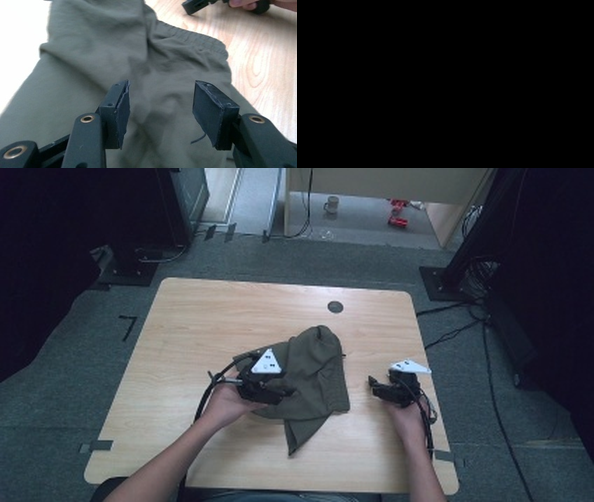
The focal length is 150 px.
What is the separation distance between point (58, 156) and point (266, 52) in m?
0.292

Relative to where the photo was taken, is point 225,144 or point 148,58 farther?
point 148,58

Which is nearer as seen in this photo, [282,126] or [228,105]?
[228,105]

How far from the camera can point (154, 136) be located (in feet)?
0.454

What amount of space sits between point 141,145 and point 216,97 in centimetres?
8.7

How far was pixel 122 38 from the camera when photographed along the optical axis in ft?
0.548

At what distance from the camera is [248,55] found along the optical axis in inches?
9.08

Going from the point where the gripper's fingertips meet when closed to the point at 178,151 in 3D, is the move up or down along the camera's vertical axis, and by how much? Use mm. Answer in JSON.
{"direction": "down", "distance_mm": 51}

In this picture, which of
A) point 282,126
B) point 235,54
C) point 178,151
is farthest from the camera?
point 235,54

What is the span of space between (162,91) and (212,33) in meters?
0.160

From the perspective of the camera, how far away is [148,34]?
0.595 ft

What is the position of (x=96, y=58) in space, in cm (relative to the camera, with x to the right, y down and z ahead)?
(-5.2, -2.6, 15.1)

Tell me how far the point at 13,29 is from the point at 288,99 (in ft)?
1.338

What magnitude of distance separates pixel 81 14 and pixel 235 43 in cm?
22.6

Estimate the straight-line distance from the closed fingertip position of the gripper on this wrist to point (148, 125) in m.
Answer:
0.042

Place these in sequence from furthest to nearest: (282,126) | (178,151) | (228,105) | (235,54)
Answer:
(235,54), (282,126), (178,151), (228,105)

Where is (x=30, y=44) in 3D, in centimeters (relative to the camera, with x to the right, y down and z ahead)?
(-17.5, -5.9, 22.3)

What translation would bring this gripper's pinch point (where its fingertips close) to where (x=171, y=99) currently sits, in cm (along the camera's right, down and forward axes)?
(1.5, 0.9, 4.8)

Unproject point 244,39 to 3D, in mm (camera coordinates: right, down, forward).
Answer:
(158, -74, 250)

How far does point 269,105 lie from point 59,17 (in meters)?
0.261

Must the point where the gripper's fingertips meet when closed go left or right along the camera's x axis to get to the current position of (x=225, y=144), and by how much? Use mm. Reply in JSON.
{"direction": "right", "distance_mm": 28}

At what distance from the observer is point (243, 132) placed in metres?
0.062

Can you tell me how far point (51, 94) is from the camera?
0.155 metres

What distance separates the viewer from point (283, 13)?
0.964 ft

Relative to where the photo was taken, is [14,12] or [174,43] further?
[14,12]

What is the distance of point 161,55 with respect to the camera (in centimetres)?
18.2

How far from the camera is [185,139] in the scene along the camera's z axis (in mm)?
140
